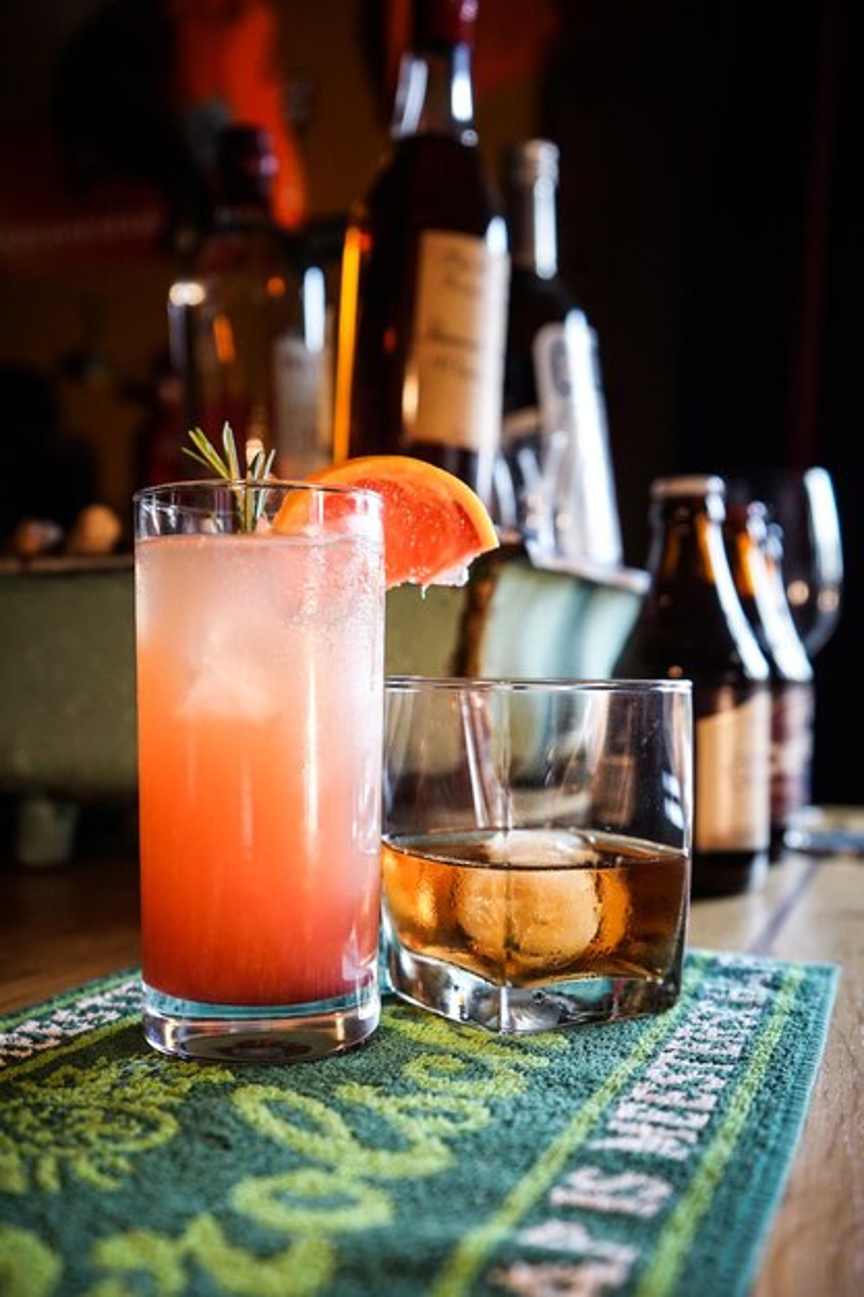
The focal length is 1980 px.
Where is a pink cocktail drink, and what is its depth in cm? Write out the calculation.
Position in the image: (262, 782)
Edge pixels: (253, 1055), (270, 492)
Apparent size = √((270 - 253)² + (1055 - 492)²) = 563 px
Physical size ≈ 16.4 cm
Distance = focal length × physical size / apparent size = 1980 × 16.4 / 563 = 57.7 cm
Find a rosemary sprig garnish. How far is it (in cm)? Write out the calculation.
Position in the image: (233, 469)
Edge pixels: (197, 427), (262, 508)
Apparent size = √((262 - 197)² + (508 - 427)²) = 104 px
Physical size ≈ 3.1 cm
Distance = focal length × physical size / apparent size = 1980 × 3.1 / 104 = 59.0 cm
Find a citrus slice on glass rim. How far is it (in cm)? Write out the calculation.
Position in the image: (413, 516)
Edge pixels: (313, 473), (494, 548)
Apparent size = √((494 - 313)² + (548 - 473)²) = 196 px
Physical size ≈ 6.0 cm
Distance = focal length × physical size / apparent size = 1980 × 6.0 / 196 = 60.6 cm
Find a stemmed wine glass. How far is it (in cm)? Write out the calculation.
Position in the image: (807, 545)
Edge pixels: (792, 469), (823, 645)
Apparent size = √((823 - 792)² + (645 - 469)²) = 179 px
Physical size ≈ 9.2 cm
Distance = focal length × physical size / apparent size = 1980 × 9.2 / 179 = 101.8 cm
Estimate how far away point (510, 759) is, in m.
0.60
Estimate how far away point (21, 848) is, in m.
0.87
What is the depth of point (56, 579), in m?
0.82
